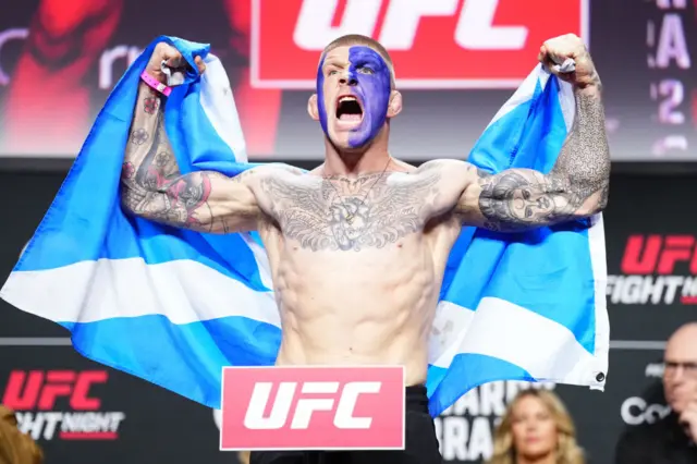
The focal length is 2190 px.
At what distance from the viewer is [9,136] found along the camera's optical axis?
701 cm

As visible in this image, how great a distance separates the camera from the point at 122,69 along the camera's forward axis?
23.1ft

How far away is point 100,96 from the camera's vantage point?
7.04 metres

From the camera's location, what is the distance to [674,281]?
22.6ft

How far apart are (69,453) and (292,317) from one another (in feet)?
6.93

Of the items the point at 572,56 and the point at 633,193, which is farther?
the point at 633,193

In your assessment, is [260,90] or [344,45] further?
[260,90]

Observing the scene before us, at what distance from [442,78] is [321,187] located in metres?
1.79

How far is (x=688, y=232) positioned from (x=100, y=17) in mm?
2007

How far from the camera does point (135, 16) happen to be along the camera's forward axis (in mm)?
7087

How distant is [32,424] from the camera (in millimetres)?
7035

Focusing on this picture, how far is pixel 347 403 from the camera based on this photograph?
421 cm

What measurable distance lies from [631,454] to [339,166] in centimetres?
197

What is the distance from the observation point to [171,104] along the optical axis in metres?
5.70

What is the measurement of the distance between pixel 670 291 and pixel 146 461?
1.75 metres

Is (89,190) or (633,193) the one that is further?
(633,193)

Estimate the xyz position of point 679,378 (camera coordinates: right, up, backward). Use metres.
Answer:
(1.01, -0.45, -6.67)

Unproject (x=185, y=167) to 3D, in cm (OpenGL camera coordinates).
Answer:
(-43, 17, -571)

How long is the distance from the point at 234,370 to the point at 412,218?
3.22 ft

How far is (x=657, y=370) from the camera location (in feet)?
22.4

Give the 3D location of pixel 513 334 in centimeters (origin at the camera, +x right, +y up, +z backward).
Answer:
(41, -26, -549)
